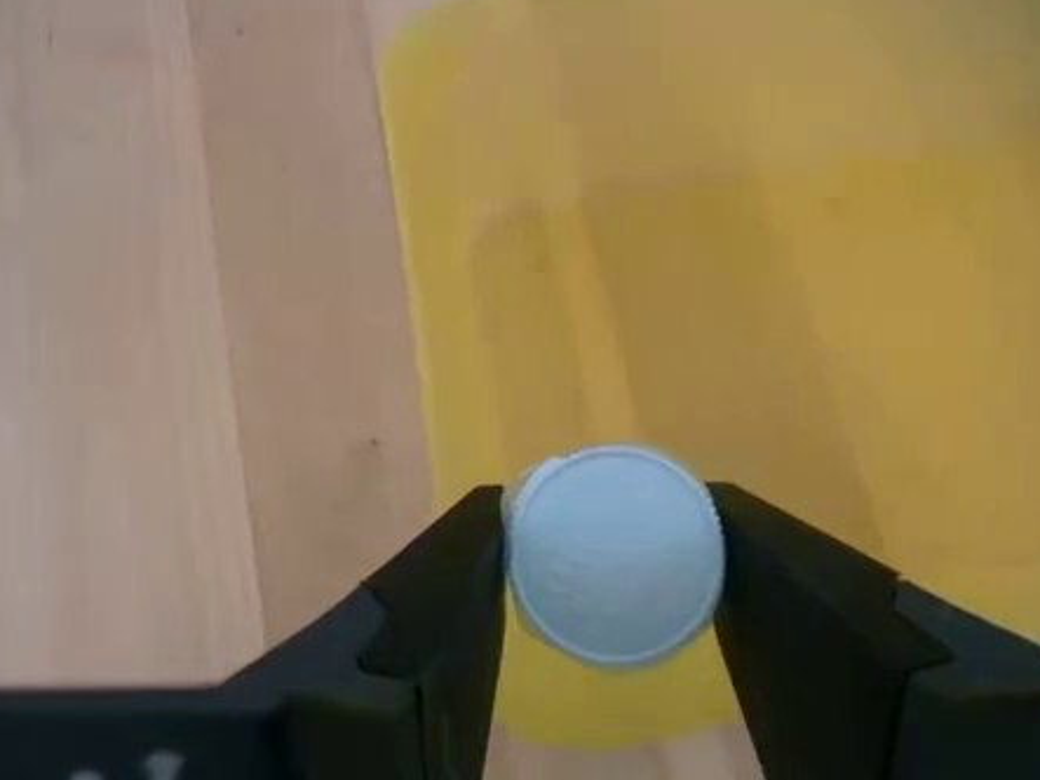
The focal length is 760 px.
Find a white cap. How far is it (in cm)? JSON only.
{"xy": [616, 527], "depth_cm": 9.7}
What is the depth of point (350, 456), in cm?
18.3
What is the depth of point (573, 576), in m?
0.095
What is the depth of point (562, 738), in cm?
16.5
